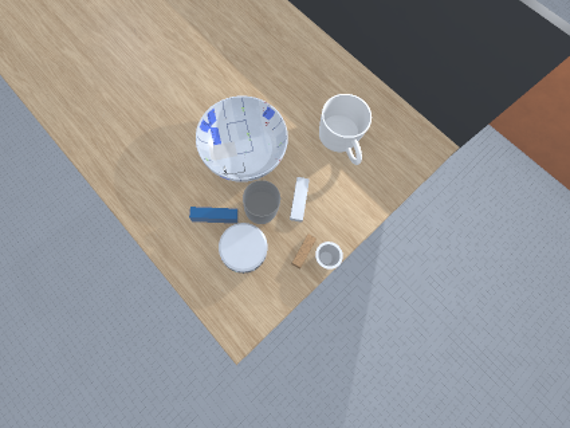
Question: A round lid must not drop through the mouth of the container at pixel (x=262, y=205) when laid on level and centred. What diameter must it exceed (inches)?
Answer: 2.5

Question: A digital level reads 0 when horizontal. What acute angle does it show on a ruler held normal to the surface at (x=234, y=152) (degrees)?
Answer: 90

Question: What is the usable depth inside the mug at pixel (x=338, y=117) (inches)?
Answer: 2.6

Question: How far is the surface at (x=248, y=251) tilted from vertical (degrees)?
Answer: 90

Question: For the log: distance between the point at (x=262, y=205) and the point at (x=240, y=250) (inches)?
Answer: 3.9

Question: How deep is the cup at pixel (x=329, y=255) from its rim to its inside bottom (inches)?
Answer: 1.2

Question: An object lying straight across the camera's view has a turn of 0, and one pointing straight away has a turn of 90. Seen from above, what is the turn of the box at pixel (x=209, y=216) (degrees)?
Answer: 1

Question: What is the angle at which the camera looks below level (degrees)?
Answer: 74

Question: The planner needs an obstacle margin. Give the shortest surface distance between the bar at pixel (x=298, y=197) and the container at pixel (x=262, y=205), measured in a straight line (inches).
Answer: 1.0

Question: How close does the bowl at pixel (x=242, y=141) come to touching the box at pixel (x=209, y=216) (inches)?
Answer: 1.9

